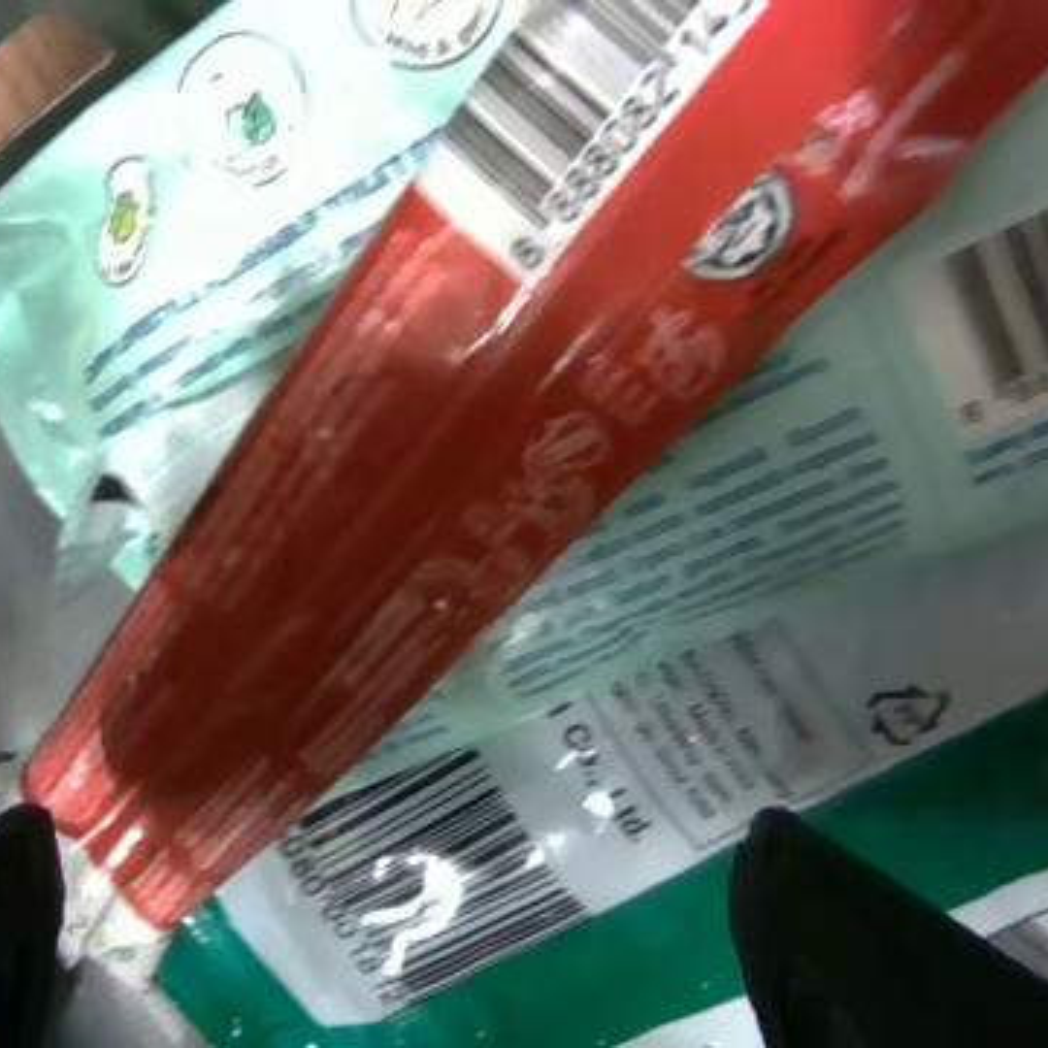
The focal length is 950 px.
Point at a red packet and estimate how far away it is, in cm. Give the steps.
Position in the image: (572, 289)
Opposite edges: (390, 216), (640, 473)
Size in the image = √((640 - 390)² + (473 - 216)²) = 359 px
True size ≈ 2.8 cm
Depth = focal length · true size / size in the image = 950 · 2.8 / 359 = 7.4 cm
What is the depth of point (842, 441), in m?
0.078
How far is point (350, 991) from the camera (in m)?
0.126
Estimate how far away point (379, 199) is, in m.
0.078
